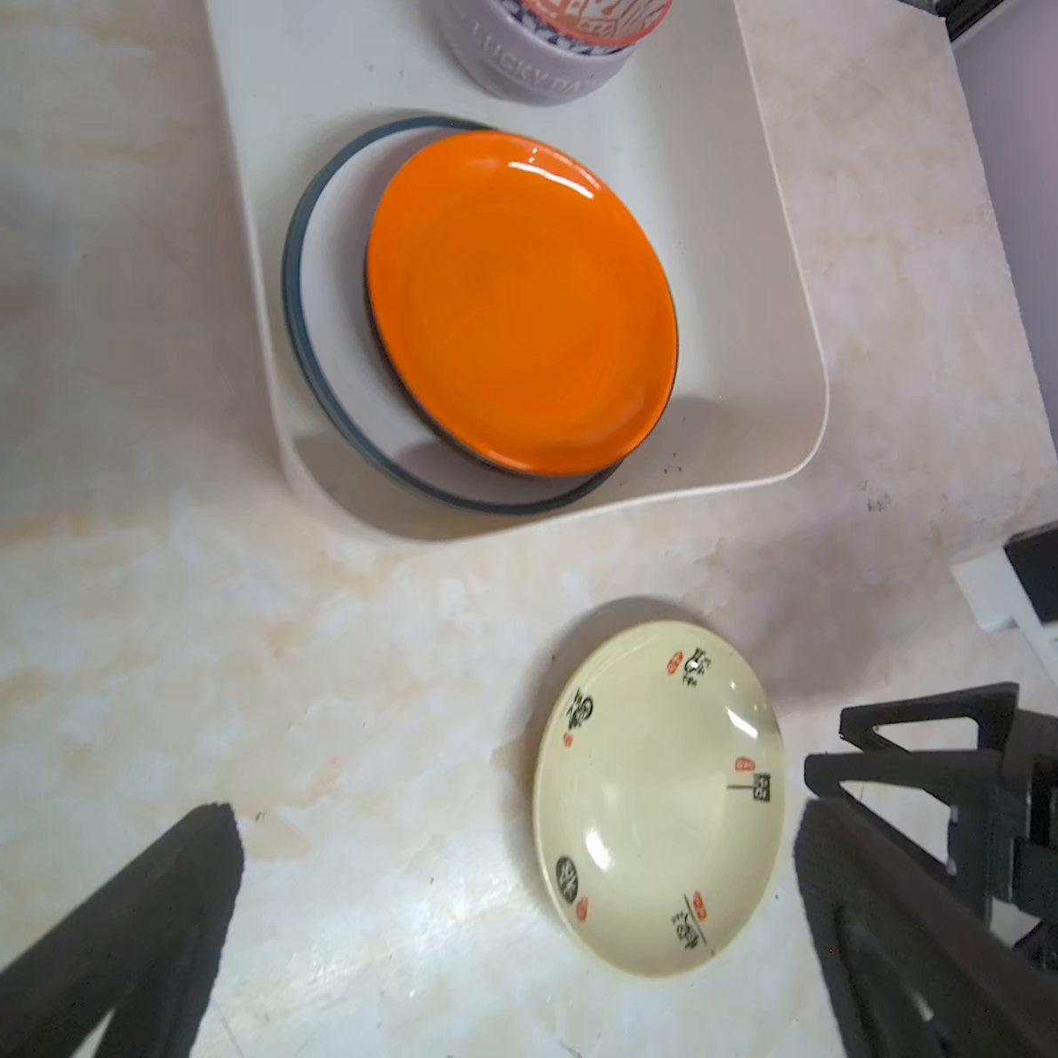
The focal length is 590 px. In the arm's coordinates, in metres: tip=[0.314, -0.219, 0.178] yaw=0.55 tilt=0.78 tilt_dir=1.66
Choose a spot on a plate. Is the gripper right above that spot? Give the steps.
Plate: at (659, 780)
Spot straight below the gripper: (340, 725)
Error right in the image ≈ 0.163 m
Error up in the image ≈ -0.035 m
Image right, in the arm's axes = (cos(yaw), sin(yaw)) = (cos(0.55), sin(0.55)) = (0.853, 0.523)
Image up, in the arm's axes = (-sin(yaw), cos(yaw)) = (-0.523, 0.853)
Move = error right × image right + error up × image up = 0.163 × (0.853, 0.523) + (-0.035) × (-0.523, 0.853) = (0.157, 0.055) m
Goal = tip + move = (0.314, -0.219) + (0.157, 0.055) = (0.471, -0.164) m
Distance to move = √(0.157² + 0.055²) = 0.166 m
Lined up (within 0.02 m)? 0.166 ≥ 0.02, so no
